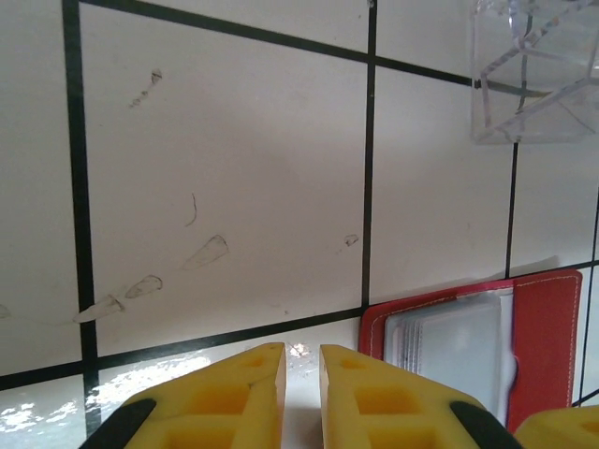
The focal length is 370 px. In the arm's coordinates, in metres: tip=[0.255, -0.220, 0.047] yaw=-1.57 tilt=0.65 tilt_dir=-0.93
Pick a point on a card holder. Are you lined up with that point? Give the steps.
Card holder: at (552, 327)
Going straight down, the gripper lands at: (243, 318)
Error right in the image ≈ 0.186 m
Error up in the image ≈ -0.034 m
Image right, in the arm's axes = (cos(yaw), sin(yaw)) = (cos(-1.57), sin(-1.57)) = (0.001, -1.000)
Image up, in the arm's axes = (-sin(yaw), cos(yaw)) = (1.000, 0.001)
Move = error right * image right + error up * image up = 0.186 * (0.001, -1.000) + (-0.034) * (1.000, 0.001) = (-0.034, -0.186) m
Goal = tip + move = (0.255, -0.220) + (-0.034, -0.186) = (0.221, -0.406) m
Distance to move = sqrt((-0.034)^2 + (-0.186)^2) = 0.189 m
Lined up (within 0.02 m)? 0.189 >= 0.02, so no
